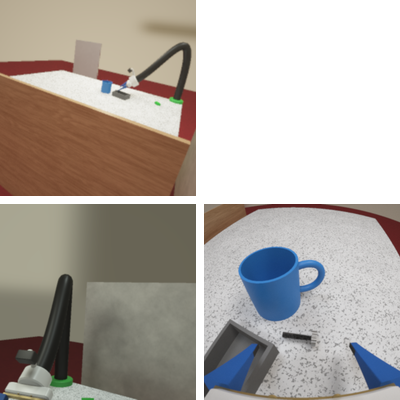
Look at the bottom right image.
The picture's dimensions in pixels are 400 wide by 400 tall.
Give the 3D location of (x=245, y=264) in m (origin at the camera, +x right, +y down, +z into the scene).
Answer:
(-0.072, -0.047, 0.153)

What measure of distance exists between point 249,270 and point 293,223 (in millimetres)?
353

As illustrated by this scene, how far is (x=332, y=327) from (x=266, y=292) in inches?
3.94

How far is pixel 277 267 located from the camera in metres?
0.192

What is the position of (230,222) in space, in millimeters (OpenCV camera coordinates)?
(-415, -465, 591)

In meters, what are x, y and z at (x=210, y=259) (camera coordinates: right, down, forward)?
(-0.263, -0.122, 0.303)

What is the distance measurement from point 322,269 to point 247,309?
0.420 feet

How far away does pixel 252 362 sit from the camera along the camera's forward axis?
143 millimetres

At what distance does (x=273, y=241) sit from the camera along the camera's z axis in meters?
0.333

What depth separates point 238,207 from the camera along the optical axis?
23.46 inches

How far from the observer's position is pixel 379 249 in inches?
12.11

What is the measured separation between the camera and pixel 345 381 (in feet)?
0.424

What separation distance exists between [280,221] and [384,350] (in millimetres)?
523

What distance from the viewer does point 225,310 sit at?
19.6 cm

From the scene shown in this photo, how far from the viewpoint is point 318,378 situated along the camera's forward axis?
0.440 ft

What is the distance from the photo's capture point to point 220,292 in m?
0.222
